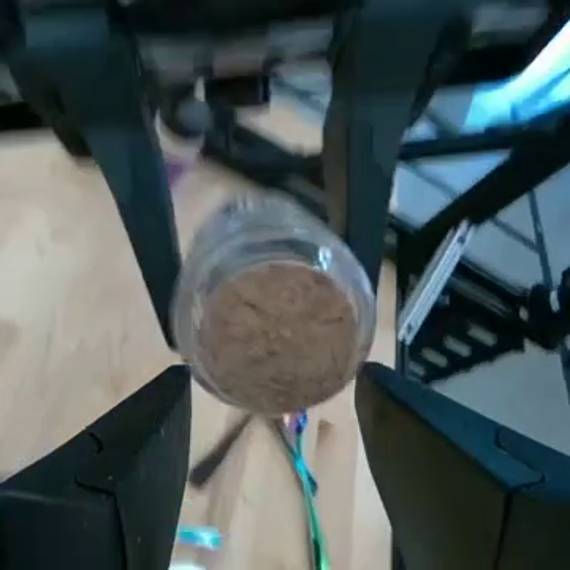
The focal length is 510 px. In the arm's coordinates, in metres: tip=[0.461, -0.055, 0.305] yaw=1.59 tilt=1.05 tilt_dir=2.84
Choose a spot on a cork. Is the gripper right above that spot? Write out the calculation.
Cork: at (284, 323)
Where the gripper would land: (269, 379)
Error right in the image ≈ -0.010 m, after correcting for the viewing angle (in raw pixels, the point is right of the landing spot)
Error up in the image ≈ 0.000 m
Image right, in the arm's axes = (cos(yaw), sin(yaw)) = (cos(1.59), sin(1.59)) = (-0.019, 1.000)
Image up, in the arm's axes = (-sin(yaw), cos(yaw)) = (-1.000, -0.019)
Move = error right × image right + error up × image up = -0.010 × (-0.019, 1.000) + 0.000 × (-1.000, -0.019) = (0.000, -0.010) m
Target = tip + move = (0.461, -0.055) + (0.000, -0.010) = (0.461, -0.065) m
Length of the move = √(0.000² + (-0.010)²) = 0.010 m
Lined up (within 0.02 m)? 0.010 < 0.02, so yes
